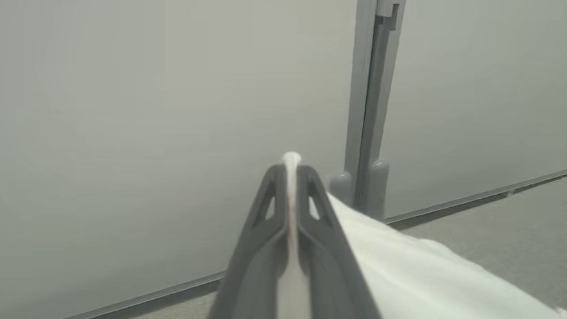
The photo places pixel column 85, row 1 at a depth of 0.288 meters.
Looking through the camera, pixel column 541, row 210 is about 0.306 meters away.
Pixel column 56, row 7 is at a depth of 0.283 meters.
